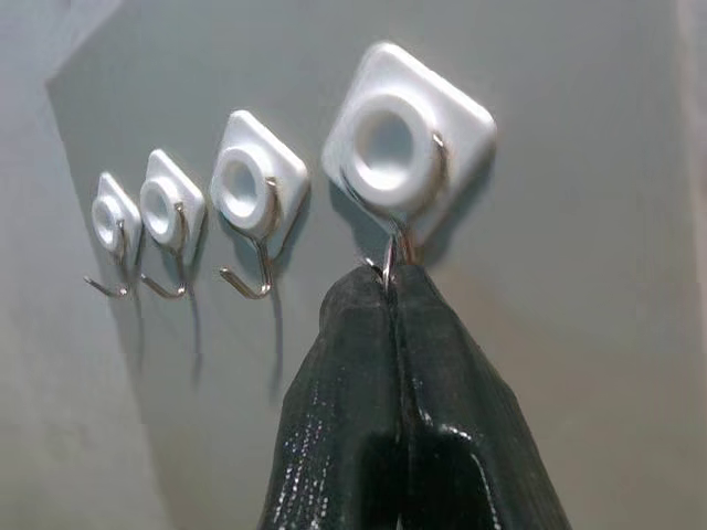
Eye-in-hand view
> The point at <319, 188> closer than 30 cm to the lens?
Yep.
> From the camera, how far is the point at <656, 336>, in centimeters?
The camera is 9.0 cm from the point at <656, 336>.
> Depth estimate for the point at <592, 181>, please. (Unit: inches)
Looks like 3.5 in.
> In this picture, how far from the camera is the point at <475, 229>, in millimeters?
107 mm, roughly.
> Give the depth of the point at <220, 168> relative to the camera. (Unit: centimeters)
Estimated at 15.6 cm.
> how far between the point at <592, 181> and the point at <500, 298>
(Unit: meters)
That's roughly 0.033 m.
